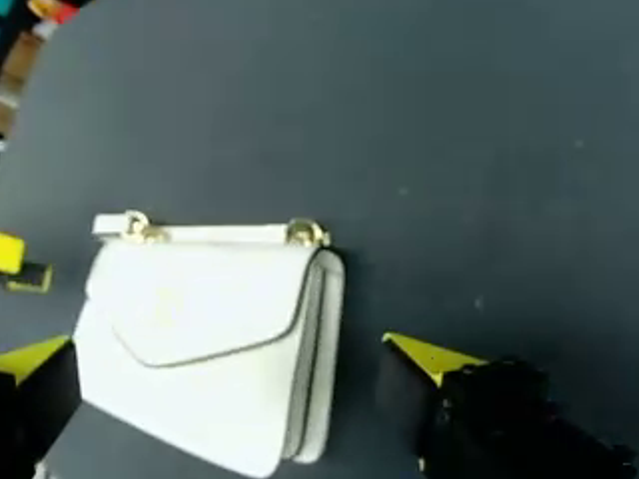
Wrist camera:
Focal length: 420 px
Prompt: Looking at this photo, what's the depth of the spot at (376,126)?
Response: 28.0 cm

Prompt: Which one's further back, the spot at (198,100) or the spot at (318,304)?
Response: the spot at (198,100)

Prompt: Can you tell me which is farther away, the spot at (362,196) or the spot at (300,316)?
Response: the spot at (362,196)

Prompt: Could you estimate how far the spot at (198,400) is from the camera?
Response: 23.1 cm

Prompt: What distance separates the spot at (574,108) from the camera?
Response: 21.7 cm

